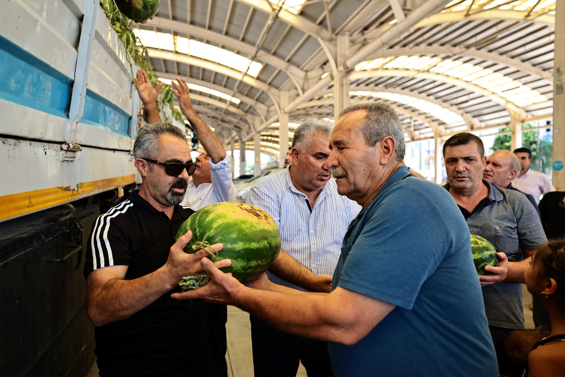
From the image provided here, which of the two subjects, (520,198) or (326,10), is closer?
(520,198)

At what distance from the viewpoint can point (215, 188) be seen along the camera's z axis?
361cm

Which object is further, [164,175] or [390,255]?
[164,175]

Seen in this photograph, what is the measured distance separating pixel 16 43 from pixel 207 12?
1407 cm

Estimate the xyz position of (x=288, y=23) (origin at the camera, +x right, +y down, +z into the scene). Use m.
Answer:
(0.21, -5.63, 12.60)

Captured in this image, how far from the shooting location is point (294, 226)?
2594mm

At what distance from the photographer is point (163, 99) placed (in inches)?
197

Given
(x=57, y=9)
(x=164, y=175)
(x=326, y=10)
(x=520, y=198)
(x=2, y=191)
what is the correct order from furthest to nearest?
1. (x=326, y=10)
2. (x=520, y=198)
3. (x=164, y=175)
4. (x=57, y=9)
5. (x=2, y=191)

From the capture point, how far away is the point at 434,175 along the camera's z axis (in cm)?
3073

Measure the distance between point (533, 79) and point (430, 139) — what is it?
1356 cm

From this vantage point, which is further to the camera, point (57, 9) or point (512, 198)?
point (512, 198)

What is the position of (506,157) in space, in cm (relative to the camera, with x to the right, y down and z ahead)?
(292, -41, 482)

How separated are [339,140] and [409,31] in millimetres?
13784

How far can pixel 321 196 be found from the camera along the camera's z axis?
271 centimetres

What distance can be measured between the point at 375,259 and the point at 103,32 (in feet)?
7.52

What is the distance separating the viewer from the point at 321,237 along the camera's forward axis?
2.58 meters

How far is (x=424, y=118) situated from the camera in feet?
91.7

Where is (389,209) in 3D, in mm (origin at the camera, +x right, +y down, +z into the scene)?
(393, 79, 1354)

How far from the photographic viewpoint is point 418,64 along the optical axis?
17938 millimetres

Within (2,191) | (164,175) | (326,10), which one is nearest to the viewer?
(2,191)

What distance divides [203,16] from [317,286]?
47.7 ft

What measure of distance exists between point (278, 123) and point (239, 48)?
17.9 meters

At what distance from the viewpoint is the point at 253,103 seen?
24062mm
